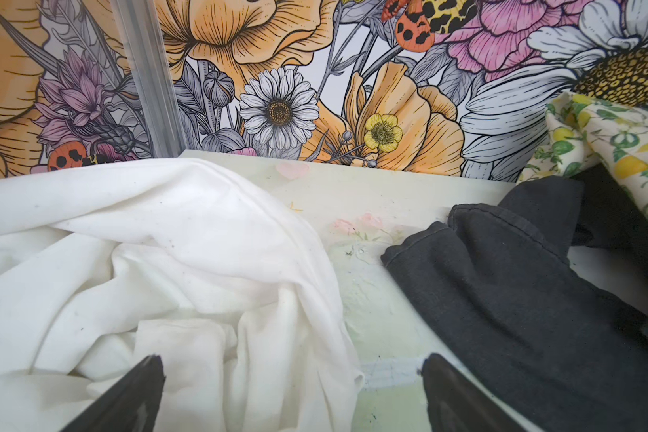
Q: Report the horizontal and vertical correction that brings the gripper in line with the pastel cloth at [584, 125]. [inches]
A: 12.3 inches right; 1.7 inches up.
